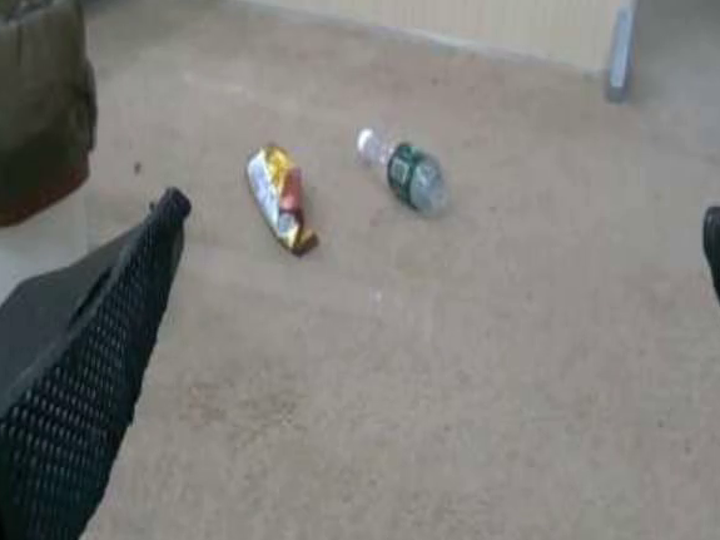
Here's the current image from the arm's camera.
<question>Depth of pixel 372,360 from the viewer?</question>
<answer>Depth: 67 centimeters.</answer>
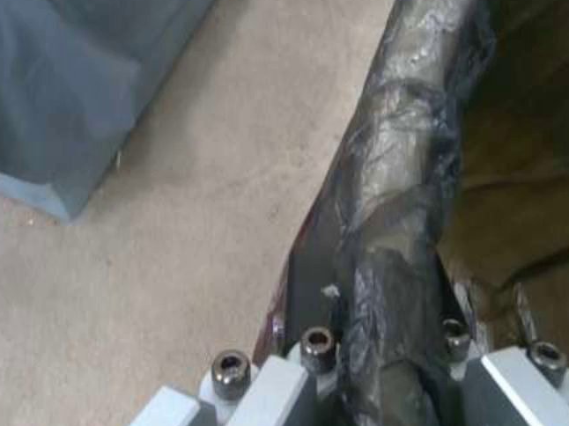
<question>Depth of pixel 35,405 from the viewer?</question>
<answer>Depth: 50 centimeters.</answer>
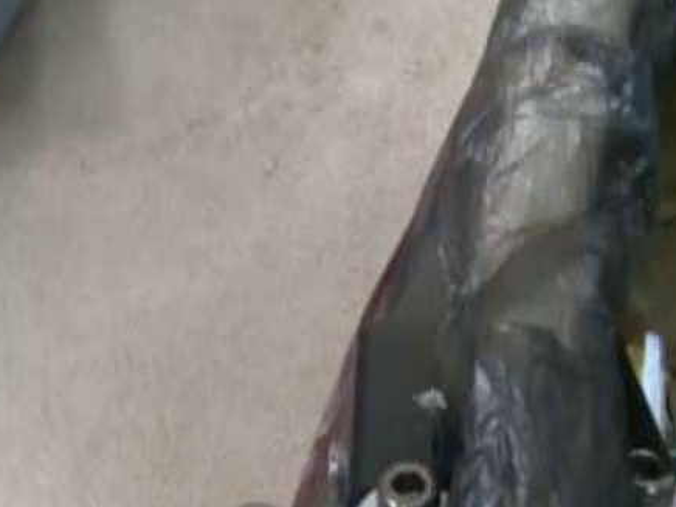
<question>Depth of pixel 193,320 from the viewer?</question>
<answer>Depth: 54 centimeters.</answer>
